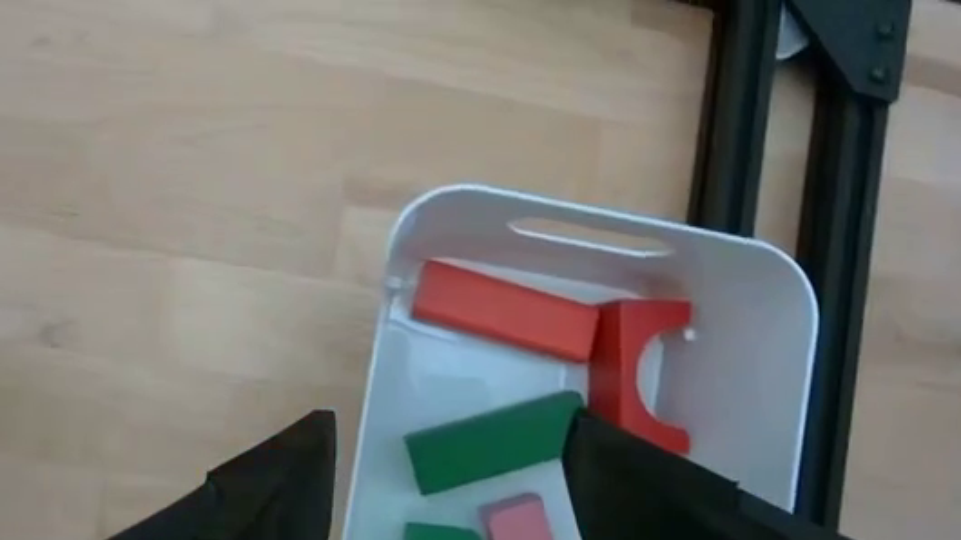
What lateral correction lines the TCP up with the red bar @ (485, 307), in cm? right: 2.3
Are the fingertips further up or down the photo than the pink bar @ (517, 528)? Up
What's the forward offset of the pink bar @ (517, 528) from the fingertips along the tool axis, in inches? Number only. 3.9
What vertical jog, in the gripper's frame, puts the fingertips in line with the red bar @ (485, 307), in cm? down: 2.2
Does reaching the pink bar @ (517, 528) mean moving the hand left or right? right
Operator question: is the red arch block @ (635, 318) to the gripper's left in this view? Nope
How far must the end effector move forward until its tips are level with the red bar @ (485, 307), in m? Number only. 0.135
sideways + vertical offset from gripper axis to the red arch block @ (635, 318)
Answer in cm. right: 8.1 / down: 2.2
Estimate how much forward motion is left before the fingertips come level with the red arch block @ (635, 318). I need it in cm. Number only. 12.2
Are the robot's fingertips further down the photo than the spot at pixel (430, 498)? Nope
